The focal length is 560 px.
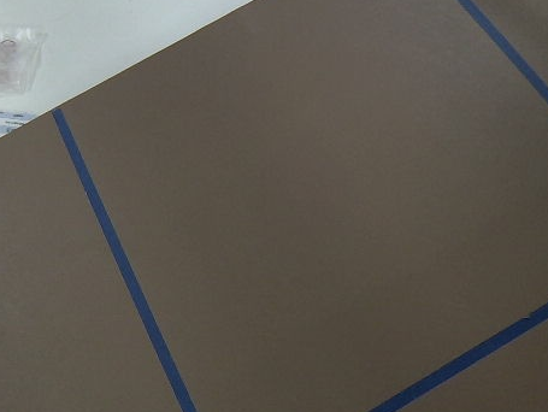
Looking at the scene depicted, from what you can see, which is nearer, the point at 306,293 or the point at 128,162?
the point at 306,293

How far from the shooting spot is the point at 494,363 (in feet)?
1.403

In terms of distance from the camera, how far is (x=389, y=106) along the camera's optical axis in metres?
0.515

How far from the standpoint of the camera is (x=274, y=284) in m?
0.477

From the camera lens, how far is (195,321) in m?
0.478

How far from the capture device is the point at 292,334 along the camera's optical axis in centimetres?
46.1

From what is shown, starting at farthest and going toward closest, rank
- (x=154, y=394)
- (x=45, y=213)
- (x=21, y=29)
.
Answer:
1. (x=21, y=29)
2. (x=45, y=213)
3. (x=154, y=394)

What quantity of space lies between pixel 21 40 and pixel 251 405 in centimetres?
54.1

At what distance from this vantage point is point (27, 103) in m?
0.682

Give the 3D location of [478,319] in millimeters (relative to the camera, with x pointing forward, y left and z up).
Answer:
(440, -164, -91)

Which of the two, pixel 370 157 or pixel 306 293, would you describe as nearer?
pixel 306 293

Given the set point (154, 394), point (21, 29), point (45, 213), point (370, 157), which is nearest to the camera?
point (154, 394)

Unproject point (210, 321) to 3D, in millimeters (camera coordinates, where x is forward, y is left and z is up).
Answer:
(476, 54, -98)

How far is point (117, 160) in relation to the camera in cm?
54.3

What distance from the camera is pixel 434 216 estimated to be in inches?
18.67

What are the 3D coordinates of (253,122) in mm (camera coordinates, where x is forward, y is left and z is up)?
(533, 19, 80)

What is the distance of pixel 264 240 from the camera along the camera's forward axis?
1.614ft

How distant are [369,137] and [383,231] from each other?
91 millimetres

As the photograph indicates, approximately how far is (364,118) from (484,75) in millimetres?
118

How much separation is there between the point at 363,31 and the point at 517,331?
0.311 m

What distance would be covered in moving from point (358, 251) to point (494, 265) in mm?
112

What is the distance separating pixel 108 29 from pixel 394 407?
545 mm

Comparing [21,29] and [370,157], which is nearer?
[370,157]
